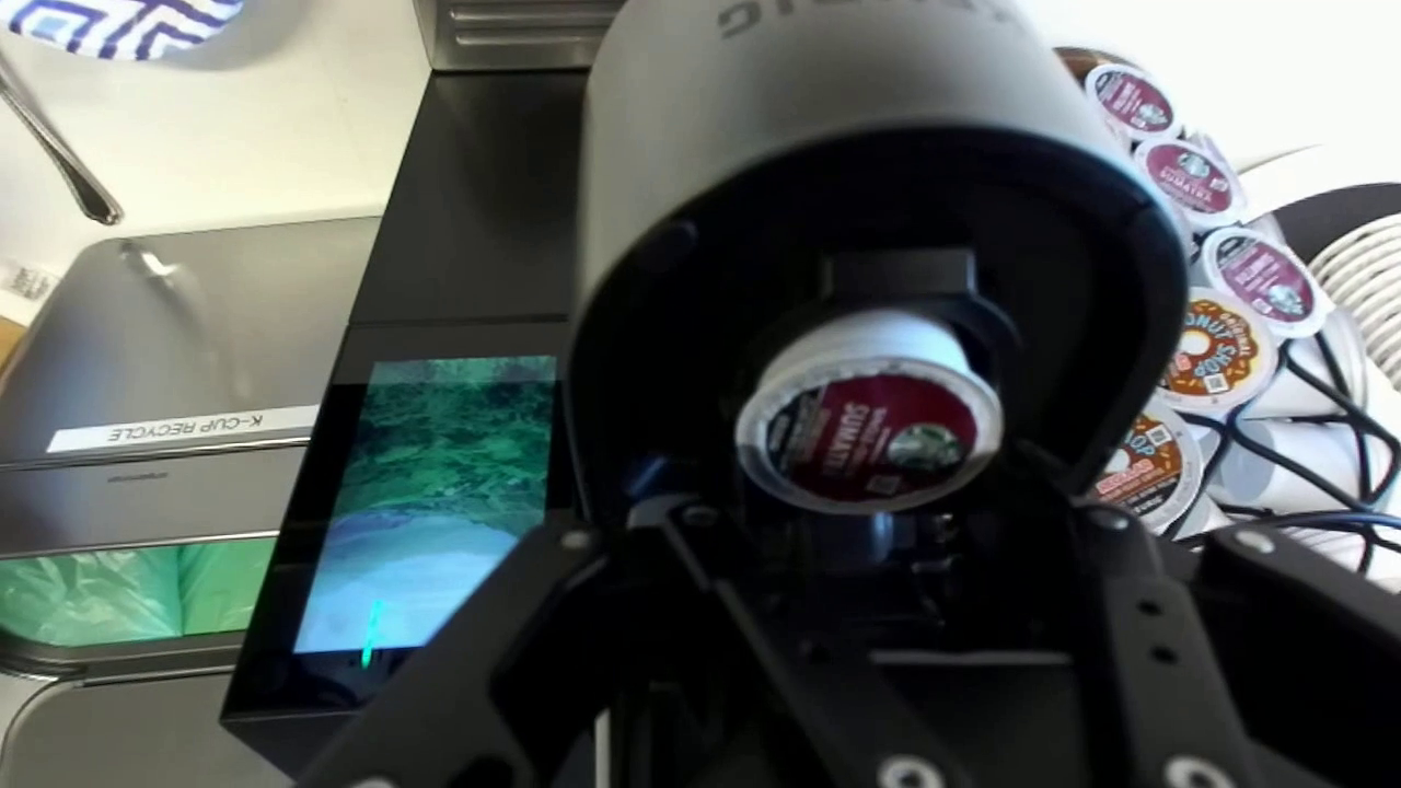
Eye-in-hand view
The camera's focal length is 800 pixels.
A gripper closing on the white container at pixel (868, 428) needs an opening of about 47 mm.
The distance from the camera to the white container at pixel (868, 428) is 148 mm.
